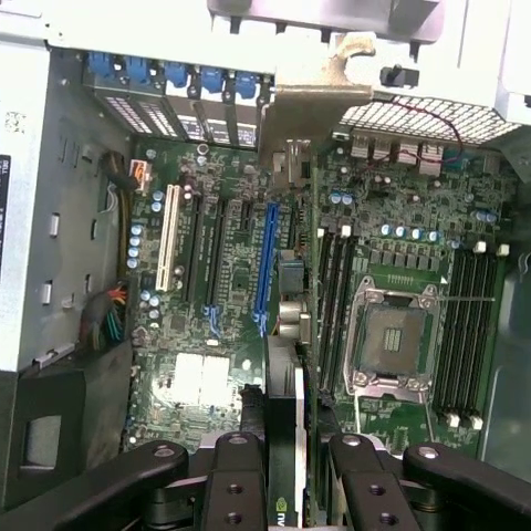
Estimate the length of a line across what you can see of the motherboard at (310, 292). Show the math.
True span ~ 31.0 cm
Endpoints: (131, 289), (499, 297)
Apparent span = sqrt((499 - 131)**2 + (297 - 289)**2) = 368 px
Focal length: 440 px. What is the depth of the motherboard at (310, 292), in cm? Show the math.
Depth = focal length * true span / apparent span = 440 * 31.0 / 368 = 37.1 cm
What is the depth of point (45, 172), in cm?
22.4
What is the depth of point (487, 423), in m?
0.37
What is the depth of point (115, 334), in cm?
33.3
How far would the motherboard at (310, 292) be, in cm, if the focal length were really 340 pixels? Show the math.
Depth = focal length * true span / apparent span = 340 * 31.0 / 368 = 28.6 cm
